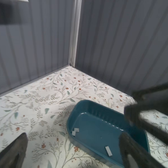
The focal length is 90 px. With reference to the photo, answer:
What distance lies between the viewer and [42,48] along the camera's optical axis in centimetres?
52.9

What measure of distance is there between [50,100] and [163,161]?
45.8cm

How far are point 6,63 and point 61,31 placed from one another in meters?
0.362

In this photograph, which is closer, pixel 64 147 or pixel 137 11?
pixel 64 147

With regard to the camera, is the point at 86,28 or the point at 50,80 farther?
the point at 86,28

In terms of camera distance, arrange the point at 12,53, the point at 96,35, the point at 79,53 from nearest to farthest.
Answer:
1. the point at 12,53
2. the point at 96,35
3. the point at 79,53

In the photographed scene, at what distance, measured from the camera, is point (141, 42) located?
51.2 cm

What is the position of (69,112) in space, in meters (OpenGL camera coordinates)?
(-0.067, -0.117, -0.407)

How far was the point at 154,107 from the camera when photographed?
0.097 m

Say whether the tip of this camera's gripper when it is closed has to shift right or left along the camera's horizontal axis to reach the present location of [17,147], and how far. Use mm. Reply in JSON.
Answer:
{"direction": "left", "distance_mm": 43}

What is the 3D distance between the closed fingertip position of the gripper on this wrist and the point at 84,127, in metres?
0.290

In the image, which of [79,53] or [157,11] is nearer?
[157,11]

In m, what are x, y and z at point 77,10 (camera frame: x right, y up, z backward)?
(-0.046, 0.440, -0.605)

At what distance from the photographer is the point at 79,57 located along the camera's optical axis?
756mm

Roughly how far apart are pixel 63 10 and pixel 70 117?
562mm

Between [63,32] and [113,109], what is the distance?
1.734ft

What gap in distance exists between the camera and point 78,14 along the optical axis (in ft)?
2.025

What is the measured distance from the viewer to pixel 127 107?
11.2cm

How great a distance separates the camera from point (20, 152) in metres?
0.076

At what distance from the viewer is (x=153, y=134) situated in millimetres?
98

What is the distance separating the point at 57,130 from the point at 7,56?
0.378 m

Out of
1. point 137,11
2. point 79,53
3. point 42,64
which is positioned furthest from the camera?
point 79,53

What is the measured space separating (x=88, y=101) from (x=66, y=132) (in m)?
0.138

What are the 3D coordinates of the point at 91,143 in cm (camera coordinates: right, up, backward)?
(2.2, -18.8, -32.5)

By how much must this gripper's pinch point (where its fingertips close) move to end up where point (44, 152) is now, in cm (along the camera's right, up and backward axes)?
(-11.1, -14.6, -18.3)

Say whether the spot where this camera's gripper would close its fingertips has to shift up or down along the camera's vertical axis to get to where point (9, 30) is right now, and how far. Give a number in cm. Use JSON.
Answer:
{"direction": "up", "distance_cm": 26.0}

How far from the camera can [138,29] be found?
497mm
